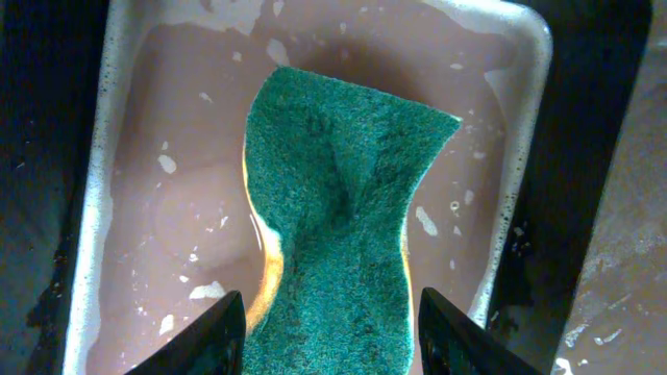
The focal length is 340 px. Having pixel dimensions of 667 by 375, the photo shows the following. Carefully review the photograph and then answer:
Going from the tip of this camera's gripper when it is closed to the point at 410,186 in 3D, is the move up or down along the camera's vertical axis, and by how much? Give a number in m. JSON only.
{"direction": "up", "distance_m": 0.034}

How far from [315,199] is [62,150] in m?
0.096

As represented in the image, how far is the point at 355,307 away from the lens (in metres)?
0.116

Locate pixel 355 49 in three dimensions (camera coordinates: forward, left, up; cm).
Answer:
(13.6, -0.9, 5.6)

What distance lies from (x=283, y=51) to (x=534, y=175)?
113 mm

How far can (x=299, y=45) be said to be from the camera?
0.136 m

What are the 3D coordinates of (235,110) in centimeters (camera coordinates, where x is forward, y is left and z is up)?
(13.7, 4.1, 3.1)

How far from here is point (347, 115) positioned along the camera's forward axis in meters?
0.112

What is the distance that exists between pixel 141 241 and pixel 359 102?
10.6 cm

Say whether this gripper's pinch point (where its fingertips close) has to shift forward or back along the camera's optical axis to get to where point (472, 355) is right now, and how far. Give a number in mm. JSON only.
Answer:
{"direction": "back", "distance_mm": 36}

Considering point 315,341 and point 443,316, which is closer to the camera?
point 443,316

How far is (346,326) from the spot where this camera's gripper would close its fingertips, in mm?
26

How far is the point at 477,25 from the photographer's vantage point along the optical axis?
0.137 meters

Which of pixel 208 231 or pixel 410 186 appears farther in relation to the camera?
pixel 208 231

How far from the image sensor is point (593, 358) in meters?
0.154

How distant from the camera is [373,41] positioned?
0.136 meters

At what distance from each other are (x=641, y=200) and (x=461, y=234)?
3.36 inches

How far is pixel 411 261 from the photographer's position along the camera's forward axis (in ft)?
0.477

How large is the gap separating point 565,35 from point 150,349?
215mm

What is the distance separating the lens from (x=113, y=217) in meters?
0.139

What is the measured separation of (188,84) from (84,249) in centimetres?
7.8

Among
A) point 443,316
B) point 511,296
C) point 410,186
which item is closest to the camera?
point 443,316

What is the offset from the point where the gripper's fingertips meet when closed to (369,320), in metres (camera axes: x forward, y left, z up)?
(0.021, -0.013, -0.012)

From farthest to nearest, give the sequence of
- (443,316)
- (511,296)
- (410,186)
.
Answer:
(511,296)
(410,186)
(443,316)

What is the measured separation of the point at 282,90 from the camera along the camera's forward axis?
112 mm

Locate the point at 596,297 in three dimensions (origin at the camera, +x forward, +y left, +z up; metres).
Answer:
(0.151, -0.118, -0.049)

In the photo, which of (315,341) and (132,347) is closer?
(315,341)
